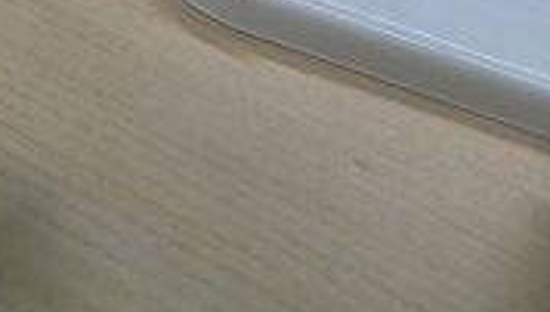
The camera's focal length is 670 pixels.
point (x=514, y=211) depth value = 0.10 metres
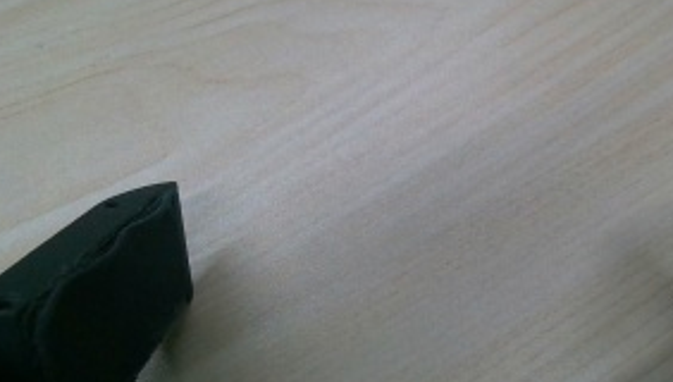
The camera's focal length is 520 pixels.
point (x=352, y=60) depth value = 0.12 metres
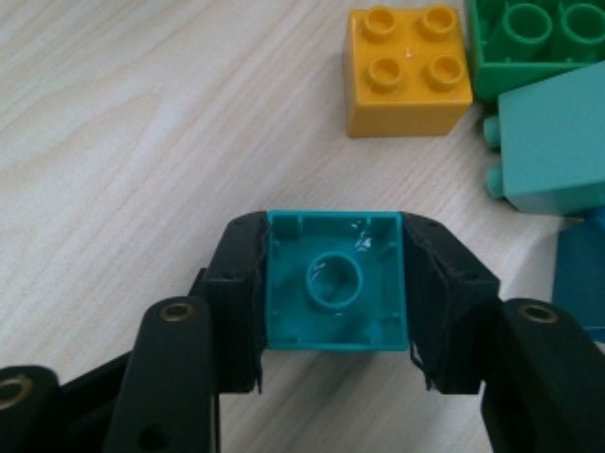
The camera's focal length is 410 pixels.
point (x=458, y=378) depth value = 0.08 metres
